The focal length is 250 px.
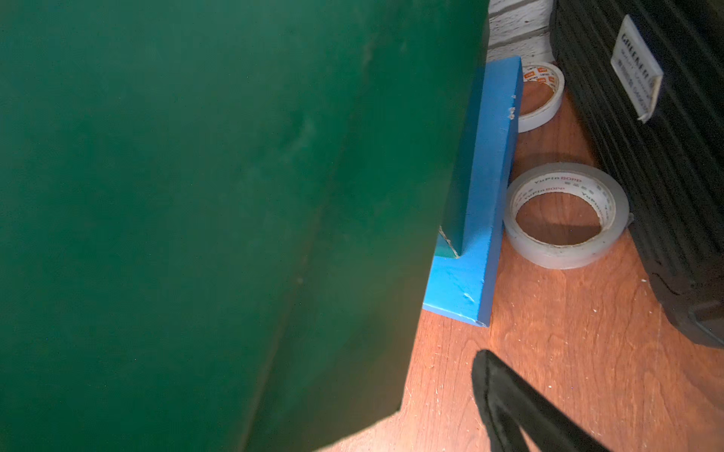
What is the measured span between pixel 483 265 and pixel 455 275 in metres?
0.024

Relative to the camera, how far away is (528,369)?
25.8 centimetres

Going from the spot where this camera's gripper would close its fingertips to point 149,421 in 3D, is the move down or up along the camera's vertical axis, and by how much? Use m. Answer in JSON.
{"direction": "up", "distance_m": 0.019}

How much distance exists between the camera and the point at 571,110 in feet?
1.047

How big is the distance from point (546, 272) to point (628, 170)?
0.368ft

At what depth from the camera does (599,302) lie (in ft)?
0.808

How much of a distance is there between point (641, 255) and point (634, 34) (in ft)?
0.553

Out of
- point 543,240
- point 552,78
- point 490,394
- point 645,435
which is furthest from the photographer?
point 552,78

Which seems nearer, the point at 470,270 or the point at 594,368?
the point at 470,270

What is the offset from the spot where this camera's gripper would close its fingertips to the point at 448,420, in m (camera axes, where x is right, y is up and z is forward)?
(0.106, -0.152, 0.184)

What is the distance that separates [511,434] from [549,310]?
246mm

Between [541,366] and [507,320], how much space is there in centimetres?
4.6

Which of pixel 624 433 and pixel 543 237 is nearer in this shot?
pixel 624 433

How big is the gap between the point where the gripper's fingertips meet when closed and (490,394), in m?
0.047

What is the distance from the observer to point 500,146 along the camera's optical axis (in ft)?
0.773

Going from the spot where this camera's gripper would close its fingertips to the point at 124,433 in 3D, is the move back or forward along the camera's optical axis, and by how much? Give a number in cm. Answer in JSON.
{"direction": "back", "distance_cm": 5.4}

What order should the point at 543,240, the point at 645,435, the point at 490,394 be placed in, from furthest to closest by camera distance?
the point at 543,240, the point at 645,435, the point at 490,394

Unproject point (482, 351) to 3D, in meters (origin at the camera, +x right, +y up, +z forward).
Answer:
(0.048, -0.044, 0.094)

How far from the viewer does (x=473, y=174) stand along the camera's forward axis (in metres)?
0.240

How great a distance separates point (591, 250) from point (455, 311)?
14.1cm

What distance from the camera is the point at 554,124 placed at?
324 mm

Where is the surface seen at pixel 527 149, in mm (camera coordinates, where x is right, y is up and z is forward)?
(228, 90, 331)

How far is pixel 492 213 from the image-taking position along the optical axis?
0.720 feet

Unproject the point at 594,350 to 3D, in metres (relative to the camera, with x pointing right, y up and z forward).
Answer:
(0.227, -0.111, 0.237)

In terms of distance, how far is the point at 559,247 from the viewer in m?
0.243

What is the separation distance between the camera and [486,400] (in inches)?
3.39

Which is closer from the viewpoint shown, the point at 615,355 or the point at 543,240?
the point at 615,355
